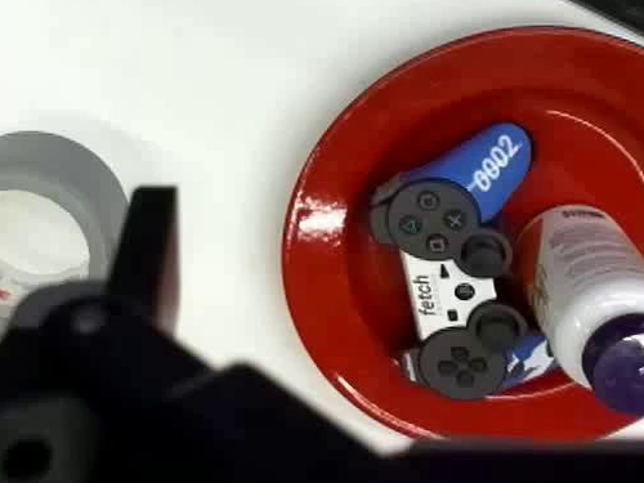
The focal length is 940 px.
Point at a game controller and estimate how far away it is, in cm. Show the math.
Position in the image: (434, 208)
Edge pixels: (446, 395), (451, 149)
Size in the image = √((451 - 446)² + (395 - 149)²) = 246 px
Actual size ≈ 13.8 cm
Distance from the camera = focal length × actual size / size in the image = 940 × 13.8 / 246 = 52.7 cm
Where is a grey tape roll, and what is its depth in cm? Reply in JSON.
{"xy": [34, 162], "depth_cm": 48.9}
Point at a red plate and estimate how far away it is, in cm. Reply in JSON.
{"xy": [640, 147], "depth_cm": 51.9}
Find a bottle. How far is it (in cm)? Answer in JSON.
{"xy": [611, 317], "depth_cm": 44.9}
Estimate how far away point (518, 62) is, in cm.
49.1
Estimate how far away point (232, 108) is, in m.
0.51
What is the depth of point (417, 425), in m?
0.56
